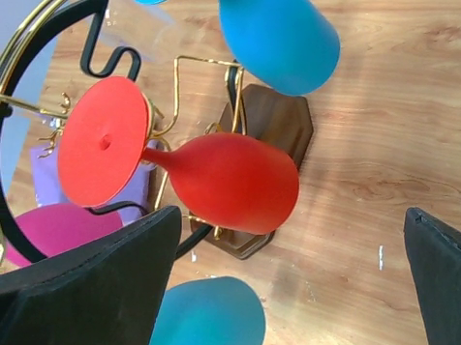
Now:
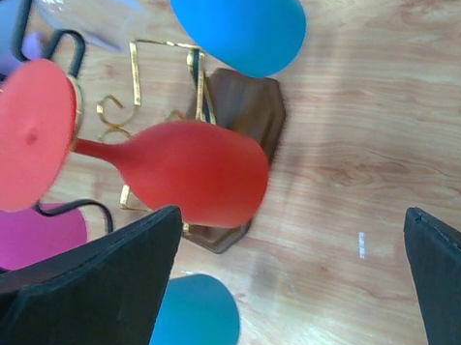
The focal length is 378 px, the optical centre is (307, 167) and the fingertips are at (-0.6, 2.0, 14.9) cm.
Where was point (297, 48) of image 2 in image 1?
[331, 71]
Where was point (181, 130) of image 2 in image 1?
[225, 142]
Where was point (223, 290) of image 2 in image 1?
[250, 294]
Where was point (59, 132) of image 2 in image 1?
[133, 139]
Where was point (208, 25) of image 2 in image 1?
[255, 49]
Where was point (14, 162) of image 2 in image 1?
[89, 164]
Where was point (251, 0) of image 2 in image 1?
[294, 28]
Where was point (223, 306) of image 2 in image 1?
[251, 308]
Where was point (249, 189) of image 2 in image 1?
[280, 199]
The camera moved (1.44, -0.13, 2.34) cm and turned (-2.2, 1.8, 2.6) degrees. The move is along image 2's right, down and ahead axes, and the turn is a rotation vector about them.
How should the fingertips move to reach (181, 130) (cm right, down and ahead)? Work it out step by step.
Same point in image 1: (225, 142)
Lens distortion: small
With the camera's turn undone = (225, 142) rotated by (2.2, -1.8, -2.6) degrees = (211, 131)
Disparity in x = 211 - 181 = 30 px
Pixels from centre = 211 - 307 = -96 px
Depth = (focal length × move right - pixels from centre × move ahead) / disparity = (378 × 1.44 - (-96) × 2.34) / 30 = (544.32 - (-224.64)) / 30 = 768.96 / 30 = 25.6 cm
Right of the camera = (x - centre x) × depth / focal length = (181 - 307) × 25.6 / 378 = -8.5 cm
Down from the camera = (y - centre y) × depth / focal length = (130 - 167) × 25.6 / 378 = -2.5 cm
From the fingertips = (right, down, depth) - fingertips = (-8.5, -2.5, 25.6) - (-0.6, 2.0, 14.9) = (-7.9, -4.5, 10.7) cm
Would closing now pinch that exact spot? no
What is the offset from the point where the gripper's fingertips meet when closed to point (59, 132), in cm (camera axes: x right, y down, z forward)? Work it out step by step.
Same point in image 1: (133, 139)
Lens distortion: small
With the camera's turn undone = (133, 139) rotated by (2.2, -1.8, -2.6) degrees = (116, 132)
Disparity in x = 116 - 59 = 57 px
Pixels from centre = 116 - 307 = -191 px
Depth = (focal length × move right - pixels from centre × move ahead) / disparity = (378 × 1.44 - (-191) × 2.34) / 57 = (544.32 - (-446.94)) / 57 = 991.26 / 57 = 17.4 cm
Right of the camera = (x - centre x) × depth / focal length = (59 - 307) × 17.4 / 378 = -11.4 cm
Down from the camera = (y - centre y) × depth / focal length = (132 - 167) × 17.4 / 378 = -1.6 cm
From the fingertips = (right, down, depth) - fingertips = (-11.4, -1.6, 17.4) - (-0.6, 2.0, 14.9) = (-10.8, -3.6, 2.5) cm
Would closing now pinch that exact spot? no
